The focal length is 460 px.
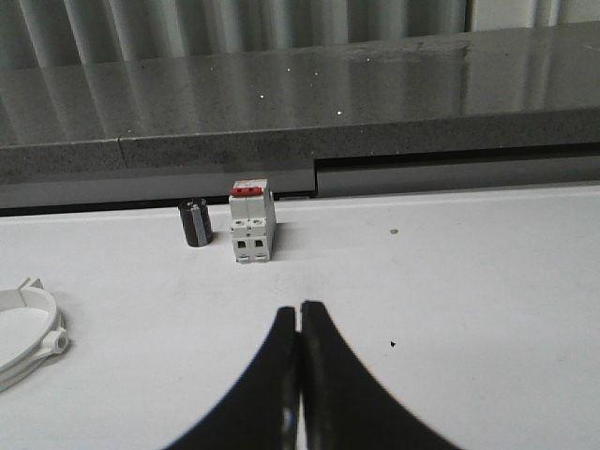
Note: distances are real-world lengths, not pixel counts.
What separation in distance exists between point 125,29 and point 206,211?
2.417 feet

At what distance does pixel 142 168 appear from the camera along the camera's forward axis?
0.587 metres

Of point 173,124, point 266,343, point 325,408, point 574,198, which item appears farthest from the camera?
point 173,124

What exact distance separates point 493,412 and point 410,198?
30.1cm

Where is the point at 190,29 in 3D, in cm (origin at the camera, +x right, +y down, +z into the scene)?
(-23.7, -41.2, 103.7)

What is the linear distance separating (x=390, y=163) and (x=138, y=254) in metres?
0.312

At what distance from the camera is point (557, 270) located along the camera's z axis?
1.341 feet

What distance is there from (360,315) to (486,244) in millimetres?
163

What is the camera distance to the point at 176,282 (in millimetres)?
448

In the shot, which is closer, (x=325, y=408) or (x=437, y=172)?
(x=325, y=408)

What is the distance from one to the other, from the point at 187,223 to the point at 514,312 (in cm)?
31.9

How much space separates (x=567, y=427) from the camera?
27.6cm

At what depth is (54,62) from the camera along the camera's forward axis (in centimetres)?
110.4

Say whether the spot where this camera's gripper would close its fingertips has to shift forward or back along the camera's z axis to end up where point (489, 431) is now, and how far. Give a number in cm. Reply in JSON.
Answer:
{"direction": "forward", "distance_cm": 16.2}

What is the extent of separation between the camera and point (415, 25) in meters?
1.013

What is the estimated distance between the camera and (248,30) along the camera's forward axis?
104.5cm

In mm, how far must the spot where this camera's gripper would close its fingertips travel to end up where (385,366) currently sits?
235

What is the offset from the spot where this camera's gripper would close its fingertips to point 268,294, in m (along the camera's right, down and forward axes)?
(-0.029, 0.041, 0.300)

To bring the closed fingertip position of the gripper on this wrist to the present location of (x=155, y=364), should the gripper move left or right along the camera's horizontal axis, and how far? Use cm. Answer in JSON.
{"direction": "left", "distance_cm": 11.1}

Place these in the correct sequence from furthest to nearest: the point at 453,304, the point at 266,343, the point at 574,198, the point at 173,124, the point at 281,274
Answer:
the point at 173,124 → the point at 574,198 → the point at 281,274 → the point at 453,304 → the point at 266,343

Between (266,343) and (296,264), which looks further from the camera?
(296,264)

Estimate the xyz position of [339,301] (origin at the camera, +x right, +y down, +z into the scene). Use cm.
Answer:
(3.7, 7.5, 39.7)

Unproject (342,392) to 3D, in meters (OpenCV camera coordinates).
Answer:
(0.007, 0.029, 0.075)

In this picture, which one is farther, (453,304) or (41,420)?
(453,304)

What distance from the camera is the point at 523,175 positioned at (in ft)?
1.826

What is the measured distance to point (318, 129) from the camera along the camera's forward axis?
1.718 ft

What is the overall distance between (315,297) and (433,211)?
0.197 m
